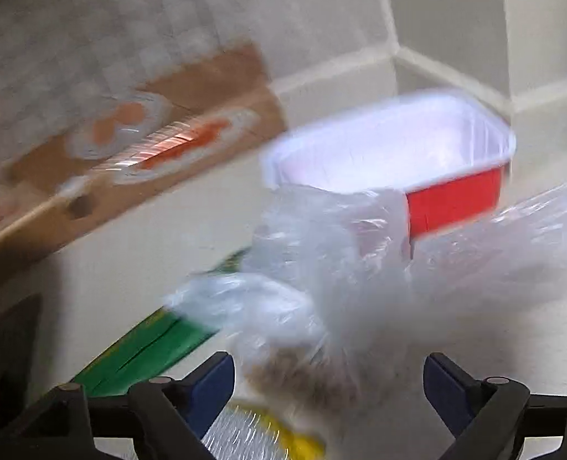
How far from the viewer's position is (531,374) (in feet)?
0.65

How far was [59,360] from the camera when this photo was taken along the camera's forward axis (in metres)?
0.33

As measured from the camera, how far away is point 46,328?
0.36m

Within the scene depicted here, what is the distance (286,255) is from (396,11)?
319mm

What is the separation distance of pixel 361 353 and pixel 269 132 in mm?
273

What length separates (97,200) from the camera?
16.78 inches

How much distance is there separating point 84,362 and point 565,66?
1.560ft

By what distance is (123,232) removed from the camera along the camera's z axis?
0.44m

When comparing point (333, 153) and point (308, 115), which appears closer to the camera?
point (333, 153)

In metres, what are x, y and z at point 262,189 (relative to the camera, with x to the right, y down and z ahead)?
(-0.022, -0.041, 0.412)

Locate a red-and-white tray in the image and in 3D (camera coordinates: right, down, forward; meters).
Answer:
[450, 196], at (0.111, -0.024, 0.259)

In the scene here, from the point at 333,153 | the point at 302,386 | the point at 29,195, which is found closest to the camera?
the point at 302,386

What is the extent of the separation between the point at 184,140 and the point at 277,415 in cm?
29.9

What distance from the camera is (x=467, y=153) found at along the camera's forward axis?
311mm

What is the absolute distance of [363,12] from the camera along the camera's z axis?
15.45 inches

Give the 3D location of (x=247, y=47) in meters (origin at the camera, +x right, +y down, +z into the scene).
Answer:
(-0.040, -0.185, 0.388)

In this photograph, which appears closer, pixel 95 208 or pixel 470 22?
pixel 470 22

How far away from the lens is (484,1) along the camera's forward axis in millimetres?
240

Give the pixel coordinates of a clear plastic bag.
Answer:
(339, 274)
